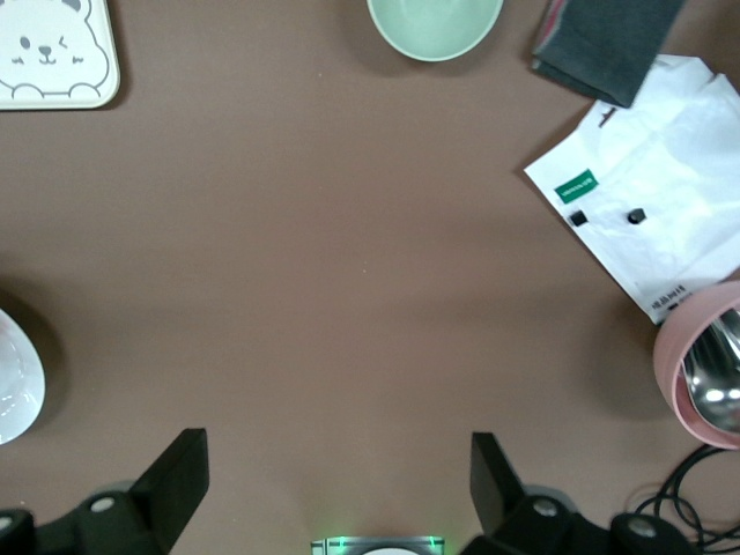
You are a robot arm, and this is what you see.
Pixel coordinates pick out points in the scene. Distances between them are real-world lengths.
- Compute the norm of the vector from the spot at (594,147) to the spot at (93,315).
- The direct distance between the spot at (594,147) and the spot at (93,315) works out to 600 mm.
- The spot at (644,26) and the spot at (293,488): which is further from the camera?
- Ranking the spot at (644,26) and the spot at (293,488) by depth, the farther comes out as the spot at (293,488).
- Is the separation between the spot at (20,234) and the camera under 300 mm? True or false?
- false
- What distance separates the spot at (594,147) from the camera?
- From the lens, the spot at (594,147) is about 474 mm away.
